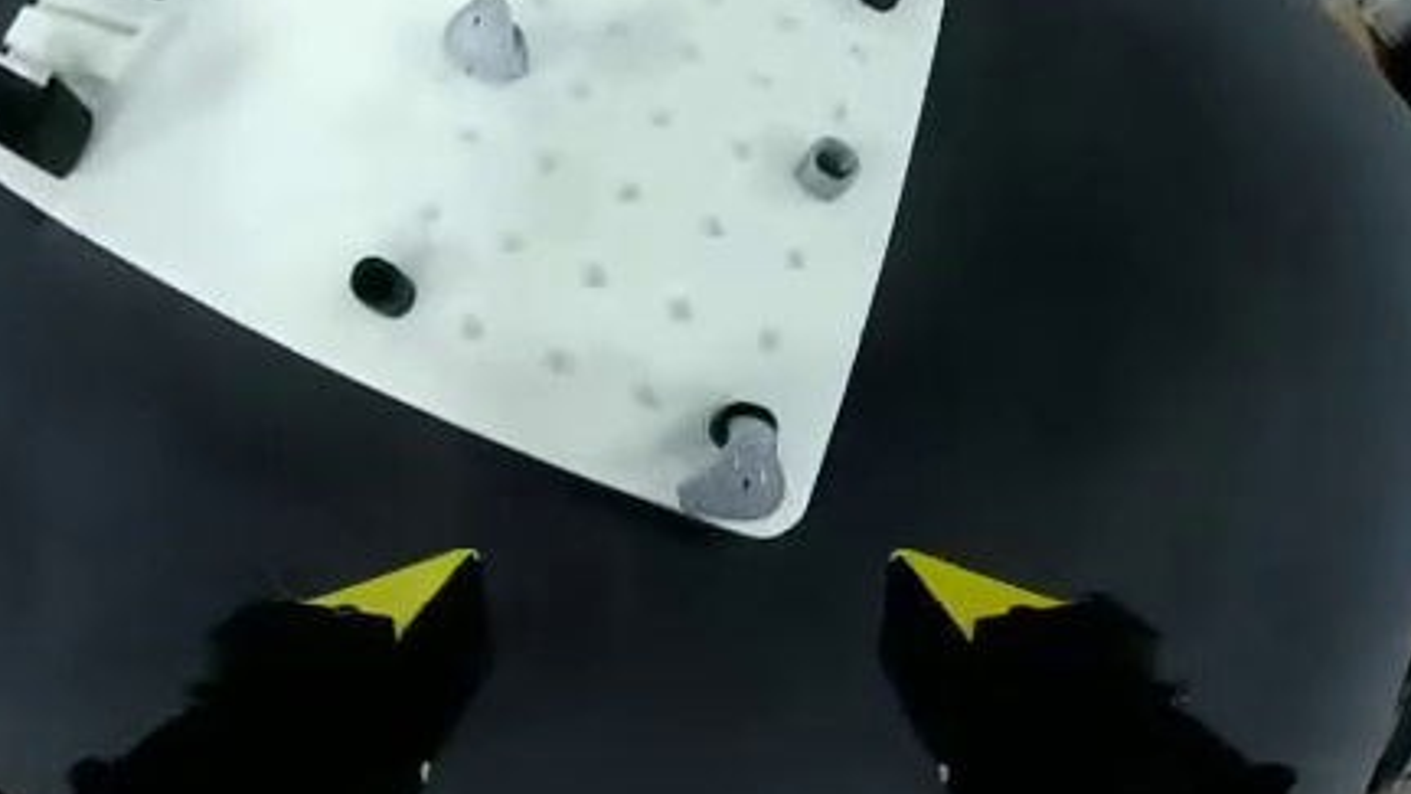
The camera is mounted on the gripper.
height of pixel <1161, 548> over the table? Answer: around 0.00 metres
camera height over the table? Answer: around 0.15 metres
